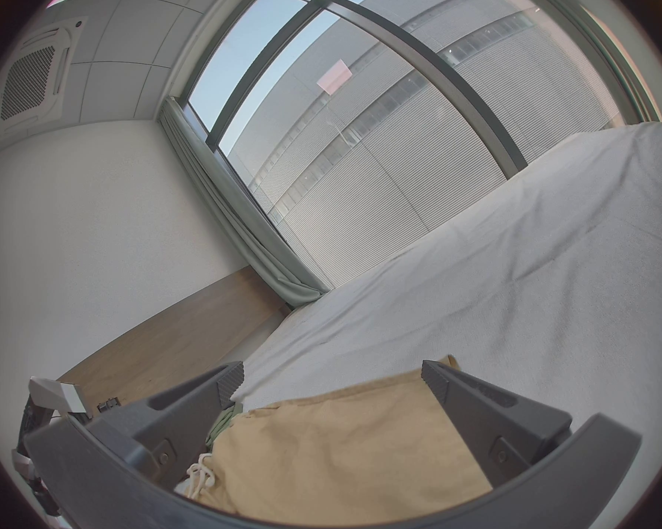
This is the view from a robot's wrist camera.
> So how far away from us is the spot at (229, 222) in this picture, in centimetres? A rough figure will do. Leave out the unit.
126
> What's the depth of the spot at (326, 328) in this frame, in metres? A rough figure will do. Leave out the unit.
0.61
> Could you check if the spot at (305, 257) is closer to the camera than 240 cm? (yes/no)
yes
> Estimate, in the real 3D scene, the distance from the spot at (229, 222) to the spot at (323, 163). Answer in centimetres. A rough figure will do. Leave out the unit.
77
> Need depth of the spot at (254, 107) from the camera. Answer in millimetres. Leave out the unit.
1134
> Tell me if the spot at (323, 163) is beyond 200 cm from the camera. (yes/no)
no
